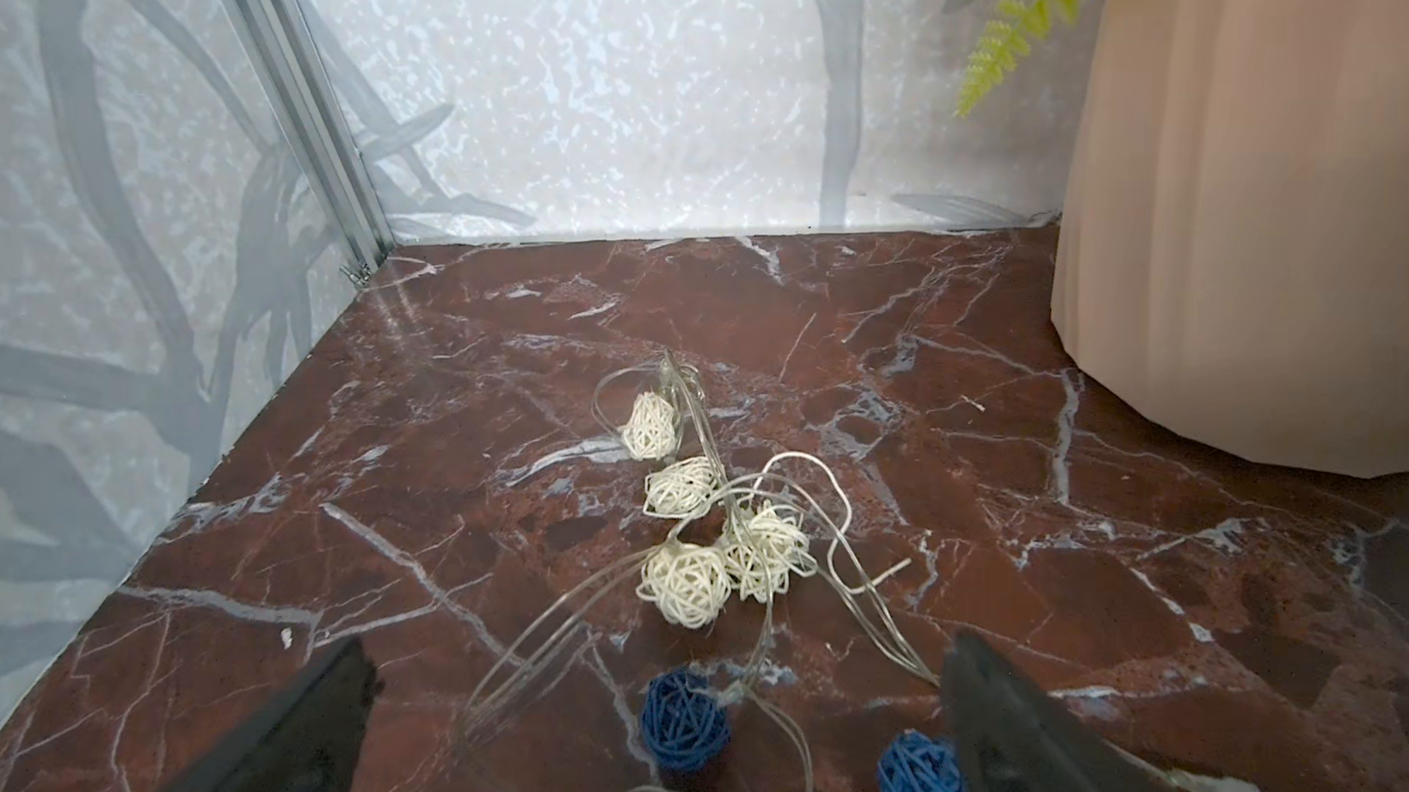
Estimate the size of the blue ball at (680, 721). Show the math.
Actual size: about 2.4 cm
Opposite edges: (644, 743), (715, 701)
Size in the image = sqrt((715 - 644)^2 + (743 - 701)^2) = 82 px
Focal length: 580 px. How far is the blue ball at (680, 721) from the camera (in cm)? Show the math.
Depth = focal length * actual size / size in the image = 580 * 2.4 / 82 = 17.0 cm
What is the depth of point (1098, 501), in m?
0.241
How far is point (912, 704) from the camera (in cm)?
19.5
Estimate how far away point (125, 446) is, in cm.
32.7
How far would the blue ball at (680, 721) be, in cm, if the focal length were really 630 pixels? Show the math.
Depth = focal length * actual size / size in the image = 630 * 2.4 / 82 = 18.4 cm
